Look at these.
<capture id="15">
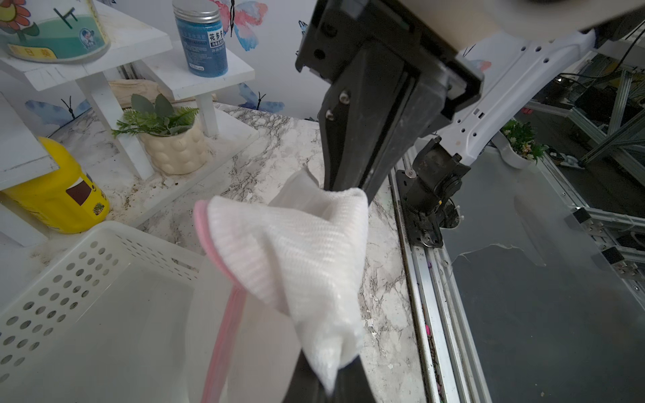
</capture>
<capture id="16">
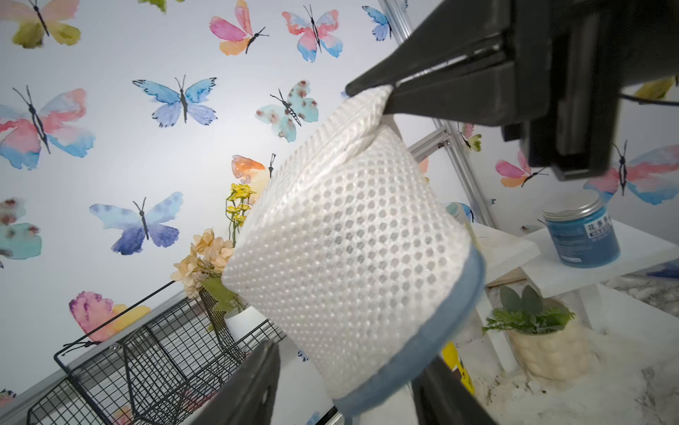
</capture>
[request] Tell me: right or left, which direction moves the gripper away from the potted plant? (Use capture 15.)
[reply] right
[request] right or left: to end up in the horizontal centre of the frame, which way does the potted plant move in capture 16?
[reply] left
